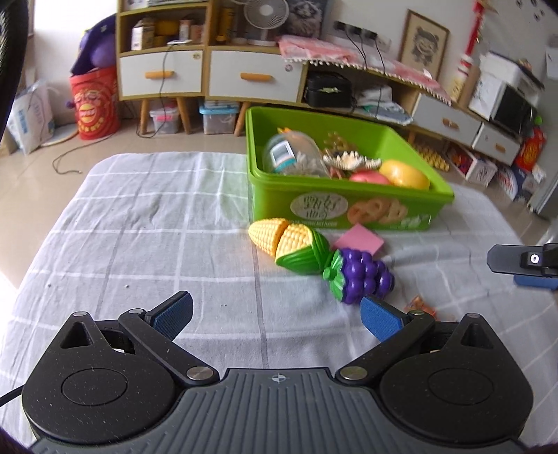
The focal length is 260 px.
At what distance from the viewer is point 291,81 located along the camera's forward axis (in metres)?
0.906

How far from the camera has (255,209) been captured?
26.1cm

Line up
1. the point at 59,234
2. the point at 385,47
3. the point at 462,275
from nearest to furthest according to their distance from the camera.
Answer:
the point at 59,234, the point at 462,275, the point at 385,47

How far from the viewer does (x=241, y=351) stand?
0.178 m

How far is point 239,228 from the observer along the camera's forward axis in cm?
26.3

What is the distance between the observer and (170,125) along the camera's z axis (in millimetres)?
1018

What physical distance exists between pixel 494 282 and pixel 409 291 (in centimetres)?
16.7

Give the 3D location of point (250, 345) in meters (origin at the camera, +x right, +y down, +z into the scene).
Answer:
(-0.021, 0.082, 0.183)

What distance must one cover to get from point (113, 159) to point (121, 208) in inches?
5.30

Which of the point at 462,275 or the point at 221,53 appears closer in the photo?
the point at 462,275

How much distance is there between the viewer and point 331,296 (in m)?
0.223

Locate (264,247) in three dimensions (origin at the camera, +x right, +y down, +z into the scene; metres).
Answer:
(-0.013, 0.010, 0.234)

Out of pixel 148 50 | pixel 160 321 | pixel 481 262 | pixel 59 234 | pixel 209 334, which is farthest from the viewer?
pixel 148 50

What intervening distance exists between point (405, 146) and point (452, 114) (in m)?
1.027

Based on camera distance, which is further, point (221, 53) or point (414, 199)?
point (221, 53)

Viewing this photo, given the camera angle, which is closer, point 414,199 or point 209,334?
point 209,334

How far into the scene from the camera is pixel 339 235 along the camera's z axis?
278 millimetres

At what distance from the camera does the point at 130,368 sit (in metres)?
0.056

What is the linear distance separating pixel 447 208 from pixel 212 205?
366 mm

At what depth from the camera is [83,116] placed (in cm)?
88.1

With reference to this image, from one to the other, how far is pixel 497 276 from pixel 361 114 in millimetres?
930

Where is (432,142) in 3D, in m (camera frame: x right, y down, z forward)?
(0.961, -0.581, 1.348)

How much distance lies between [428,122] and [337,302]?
1.215 meters
